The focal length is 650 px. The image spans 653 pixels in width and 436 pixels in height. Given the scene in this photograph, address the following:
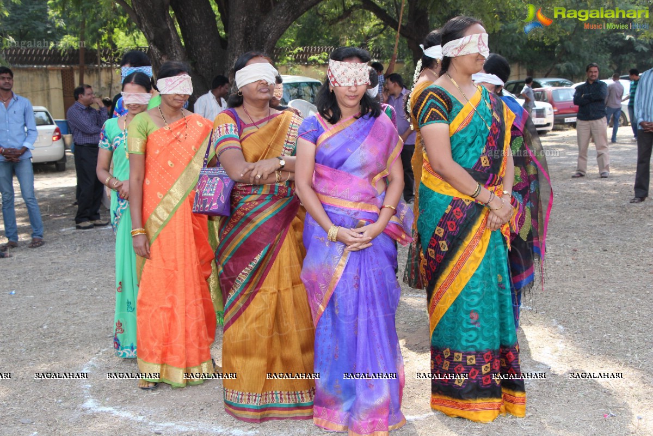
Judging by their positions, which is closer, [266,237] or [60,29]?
[266,237]

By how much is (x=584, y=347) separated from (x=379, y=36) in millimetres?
18008

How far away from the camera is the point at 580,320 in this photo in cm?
498

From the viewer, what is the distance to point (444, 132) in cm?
334

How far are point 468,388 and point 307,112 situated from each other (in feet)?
24.3

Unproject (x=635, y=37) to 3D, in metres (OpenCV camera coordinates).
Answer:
(14.06, -8.19, 29.70)

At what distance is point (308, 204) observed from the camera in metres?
3.36

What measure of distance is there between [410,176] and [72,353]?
6.49m

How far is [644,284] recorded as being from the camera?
5715 mm

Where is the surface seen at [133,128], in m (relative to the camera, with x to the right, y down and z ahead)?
(-1.21, -0.56, 4.08)

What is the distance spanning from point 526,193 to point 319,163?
5.32 feet

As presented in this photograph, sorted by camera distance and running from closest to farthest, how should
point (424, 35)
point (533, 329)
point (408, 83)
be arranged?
point (533, 329) → point (424, 35) → point (408, 83)

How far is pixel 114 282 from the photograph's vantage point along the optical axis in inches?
262

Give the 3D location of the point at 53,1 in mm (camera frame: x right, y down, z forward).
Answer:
(-6060, -4793, 14453)

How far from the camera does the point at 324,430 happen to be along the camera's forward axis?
346 centimetres

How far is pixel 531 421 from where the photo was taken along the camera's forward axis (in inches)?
137

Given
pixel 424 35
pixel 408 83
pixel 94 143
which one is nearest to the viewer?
pixel 94 143

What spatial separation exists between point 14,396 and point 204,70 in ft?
21.1

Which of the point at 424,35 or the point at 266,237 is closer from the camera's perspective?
the point at 266,237

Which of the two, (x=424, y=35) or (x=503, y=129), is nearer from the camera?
(x=503, y=129)

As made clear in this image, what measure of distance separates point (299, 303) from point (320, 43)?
24.8 m

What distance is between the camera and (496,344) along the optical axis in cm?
348

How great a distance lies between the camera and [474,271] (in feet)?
11.3
